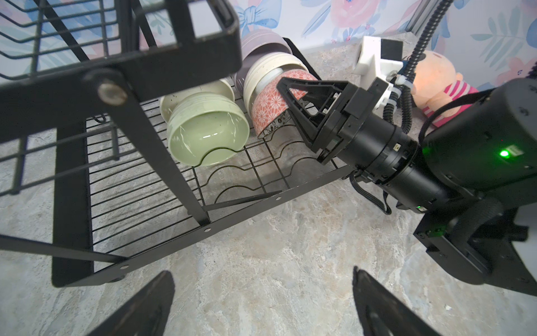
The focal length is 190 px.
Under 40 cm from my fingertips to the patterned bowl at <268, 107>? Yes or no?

yes

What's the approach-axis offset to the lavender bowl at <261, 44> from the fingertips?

10.8 in

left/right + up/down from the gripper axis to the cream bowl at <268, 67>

0.2 in to the right, 3.6 in up

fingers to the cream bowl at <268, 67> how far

9.8 in

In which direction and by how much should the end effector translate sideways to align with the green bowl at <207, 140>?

3.6 in to the left

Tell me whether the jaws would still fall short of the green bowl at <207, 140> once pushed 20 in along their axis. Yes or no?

no

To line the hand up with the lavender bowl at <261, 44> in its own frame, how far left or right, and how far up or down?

0.2 in to the left, 4.7 in up

